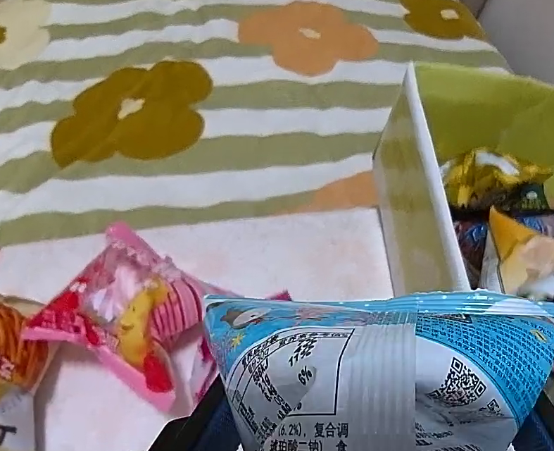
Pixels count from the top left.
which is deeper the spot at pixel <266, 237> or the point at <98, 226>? the point at <98, 226>
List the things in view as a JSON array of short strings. ["blue and white packet", "pink packet", "orange and white packet", "green box with packets inside", "striped floral fabric"]
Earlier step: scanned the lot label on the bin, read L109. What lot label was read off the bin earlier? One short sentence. The lot label read L109.
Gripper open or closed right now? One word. Closed
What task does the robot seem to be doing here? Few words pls Packing snack packets into a box
